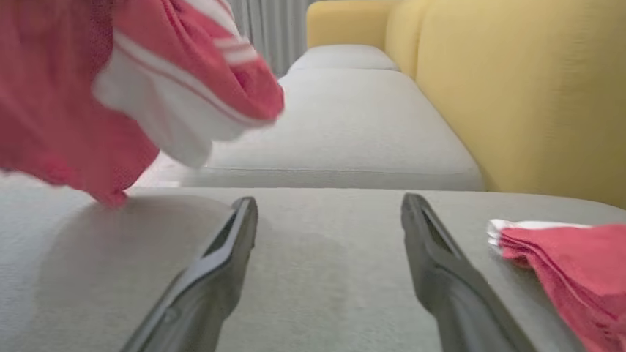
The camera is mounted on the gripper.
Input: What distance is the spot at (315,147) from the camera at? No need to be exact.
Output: 0.66 metres
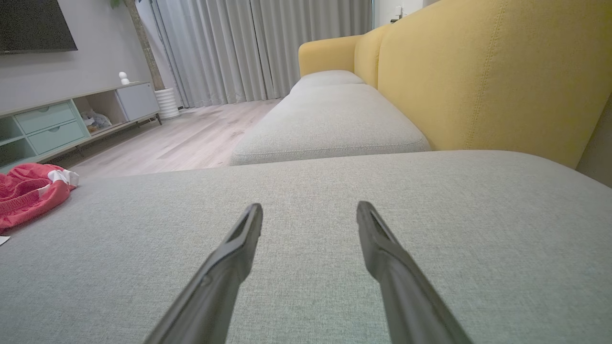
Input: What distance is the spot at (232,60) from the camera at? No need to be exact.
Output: 3.40 metres
